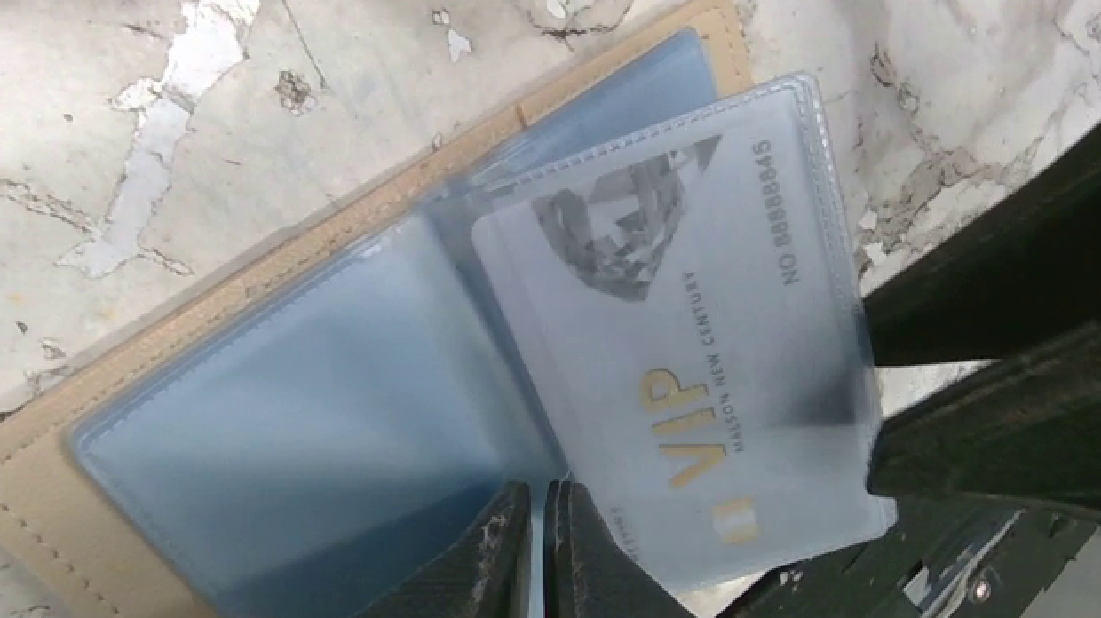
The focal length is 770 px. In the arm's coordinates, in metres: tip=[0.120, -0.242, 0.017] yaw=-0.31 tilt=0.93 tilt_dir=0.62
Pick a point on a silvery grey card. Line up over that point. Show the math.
Silvery grey card: pixel (665, 254)
Spot straight below the gripper: (519, 489)
Gap right in the image ≈ 0.007 m
Gap up in the image ≈ 0.046 m
Image right, in the arm's axes = (cos(yaw), sin(yaw)) = (cos(-0.31), sin(-0.31)) = (0.952, -0.305)
Image up, in the arm's axes = (-sin(yaw), cos(yaw)) = (0.305, 0.952)
Move = gap right · image right + gap up · image up = 0.007 · (0.952, -0.305) + 0.046 · (0.305, 0.952) = (0.021, 0.042) m
Goal = tip + move = (0.120, -0.242) + (0.021, 0.042) = (0.141, -0.200) m
Length of the move = √(0.021² + 0.042²) = 0.047 m
Already lined up (within 0.02 m)? 0.047 ≥ 0.02, so no
